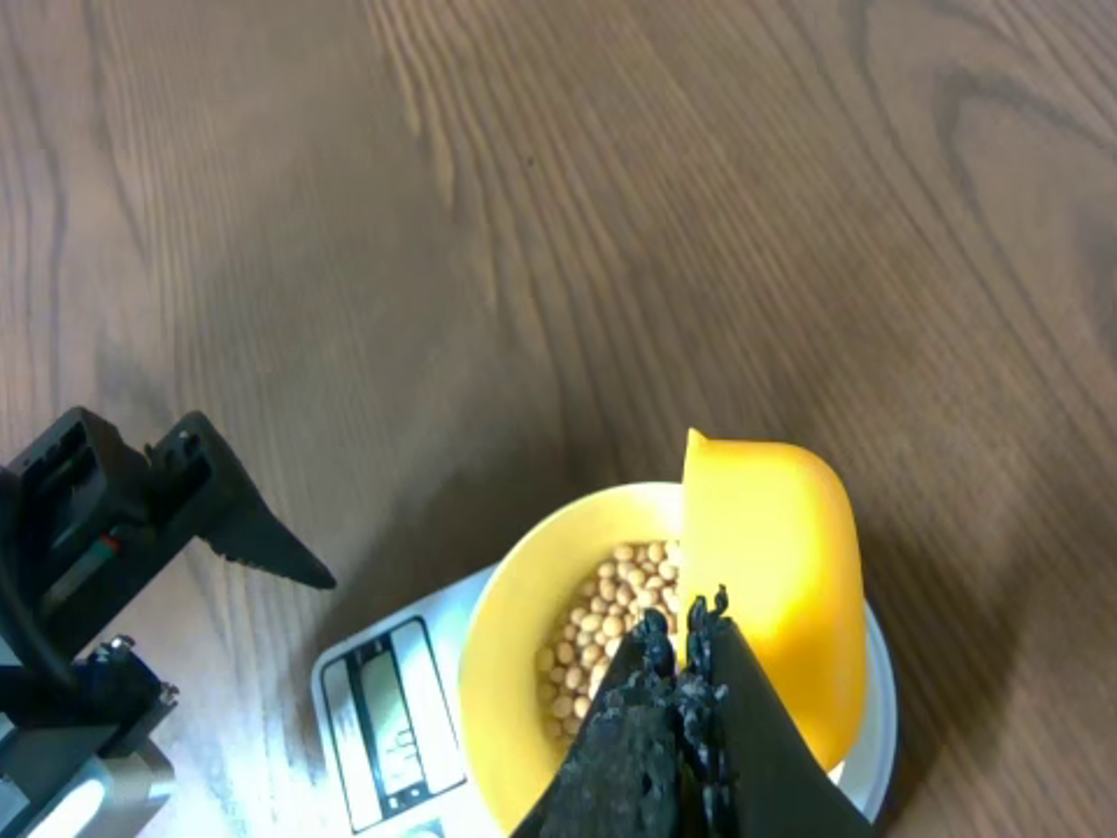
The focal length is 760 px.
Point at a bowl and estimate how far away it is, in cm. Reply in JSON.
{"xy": [627, 513], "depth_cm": 25.2}
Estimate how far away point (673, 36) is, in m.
0.419
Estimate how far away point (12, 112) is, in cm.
54.0
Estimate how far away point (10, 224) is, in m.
0.498
